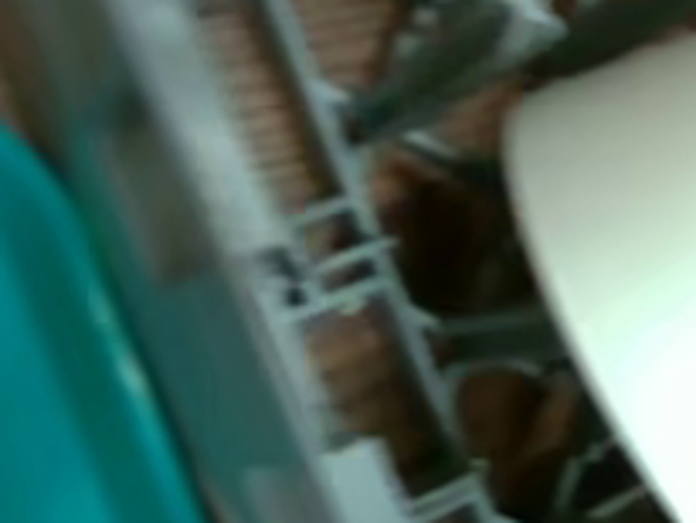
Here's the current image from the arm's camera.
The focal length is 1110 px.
Estimate depth: point (117,456). In inches, please. No need to be exact. Tell me briefly.
Maybe 9 in.
I need to know which is nearer the camera, point (626,500) or point (646,433). Answer in a sentence.
Point (646,433) is nearer the lens.
For this photo, is point (402,300) or point (612,120) closer to the camera? Tell me briefly.
Point (612,120).
Which has the lower depth value, point (456,422) or point (673,69)? Answer in a sentence.
Point (673,69) is in front.
